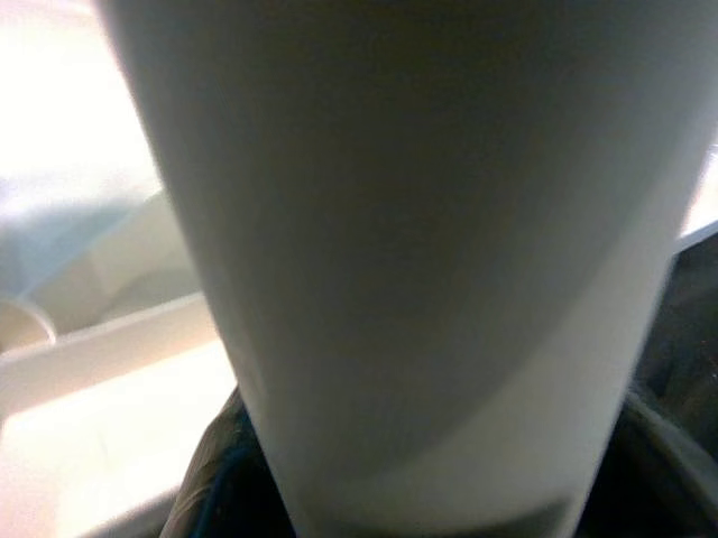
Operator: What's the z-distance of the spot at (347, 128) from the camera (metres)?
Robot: 0.040 m.
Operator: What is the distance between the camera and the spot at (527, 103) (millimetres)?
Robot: 39 mm.
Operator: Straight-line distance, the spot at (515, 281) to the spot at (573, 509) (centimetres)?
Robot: 3.8 cm.
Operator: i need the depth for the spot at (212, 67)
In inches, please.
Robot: 1.6 in.
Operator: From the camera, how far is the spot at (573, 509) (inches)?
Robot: 2.4 in.
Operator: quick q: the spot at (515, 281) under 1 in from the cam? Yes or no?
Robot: No.
